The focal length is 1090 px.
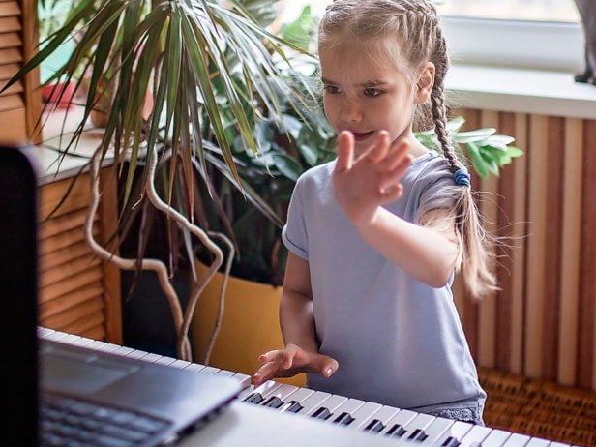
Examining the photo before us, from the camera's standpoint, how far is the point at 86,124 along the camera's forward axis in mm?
2655

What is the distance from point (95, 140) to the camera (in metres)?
2.54

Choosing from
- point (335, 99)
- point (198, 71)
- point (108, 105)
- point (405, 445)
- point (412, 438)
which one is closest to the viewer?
point (405, 445)

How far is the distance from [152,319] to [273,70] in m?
0.96

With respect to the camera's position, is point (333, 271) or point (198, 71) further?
point (198, 71)

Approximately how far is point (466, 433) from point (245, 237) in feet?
4.84

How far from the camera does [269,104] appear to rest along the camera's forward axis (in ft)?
6.95

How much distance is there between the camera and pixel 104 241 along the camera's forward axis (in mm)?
2558

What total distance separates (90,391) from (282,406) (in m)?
0.28

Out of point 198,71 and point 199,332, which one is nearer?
point 198,71

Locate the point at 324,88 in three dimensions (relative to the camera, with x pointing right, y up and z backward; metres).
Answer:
(0.04, 0.19, -1.51)

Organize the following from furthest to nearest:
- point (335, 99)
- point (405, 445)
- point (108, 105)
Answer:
point (108, 105)
point (335, 99)
point (405, 445)

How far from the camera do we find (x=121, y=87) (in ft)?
6.49

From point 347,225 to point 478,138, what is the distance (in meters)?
0.75

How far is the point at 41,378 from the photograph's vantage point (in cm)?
65

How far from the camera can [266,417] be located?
897 millimetres

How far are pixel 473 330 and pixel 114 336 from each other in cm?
86

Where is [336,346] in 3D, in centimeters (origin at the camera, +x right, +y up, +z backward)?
(5, -17, -150)

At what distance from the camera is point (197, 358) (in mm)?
2632

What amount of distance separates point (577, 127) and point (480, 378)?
0.63 metres

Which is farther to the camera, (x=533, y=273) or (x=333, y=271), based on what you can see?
(x=533, y=273)

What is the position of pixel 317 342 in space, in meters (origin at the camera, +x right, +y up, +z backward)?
(0.03, -0.17, -1.56)

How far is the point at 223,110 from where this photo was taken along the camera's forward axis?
2373 mm
